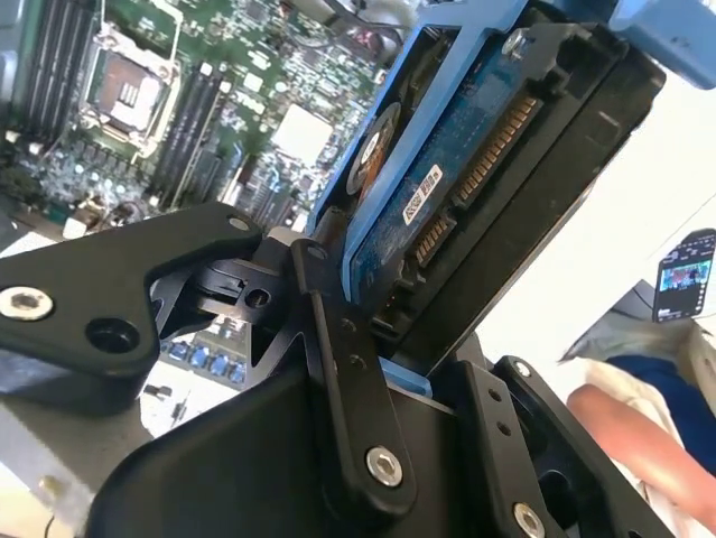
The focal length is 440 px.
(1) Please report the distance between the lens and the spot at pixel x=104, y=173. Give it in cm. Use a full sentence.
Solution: Measured from the camera, the spot at pixel x=104, y=173 is 44.9 centimeters away.
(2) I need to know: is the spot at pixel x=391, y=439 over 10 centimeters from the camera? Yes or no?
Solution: No.
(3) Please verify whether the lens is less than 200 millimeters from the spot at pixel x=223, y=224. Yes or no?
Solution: Yes.
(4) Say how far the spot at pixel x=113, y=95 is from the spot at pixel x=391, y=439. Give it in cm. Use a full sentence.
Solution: Measured point to point, the spot at pixel x=113, y=95 and the spot at pixel x=391, y=439 are 45.5 centimeters apart.
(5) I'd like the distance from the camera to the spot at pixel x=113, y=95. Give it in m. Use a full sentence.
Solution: The spot at pixel x=113, y=95 has a depth from the camera of 0.411 meters.
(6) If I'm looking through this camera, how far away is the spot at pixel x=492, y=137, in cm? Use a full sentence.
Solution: Seen from the camera, the spot at pixel x=492, y=137 lies at a depth of 8.7 centimeters.
